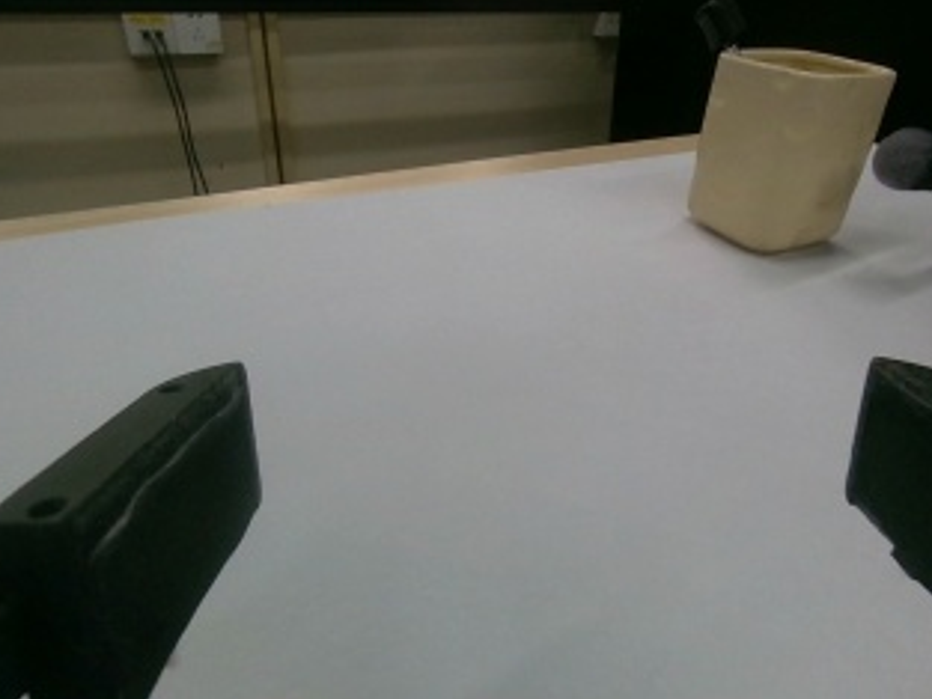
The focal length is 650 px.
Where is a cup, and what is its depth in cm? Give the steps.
Position in the image: (796, 99)
Edge pixels: (704, 130), (863, 169)
Span in pixels = √((863 - 704)² + (169 - 130)²) = 164 px
Actual span ≈ 9.8 cm
Distance from the camera = focal length · actual span / span in pixels = 650 · 9.8 / 164 = 38.8 cm
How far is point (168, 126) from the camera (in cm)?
131.8
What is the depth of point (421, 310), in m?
0.329
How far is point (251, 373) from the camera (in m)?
0.277
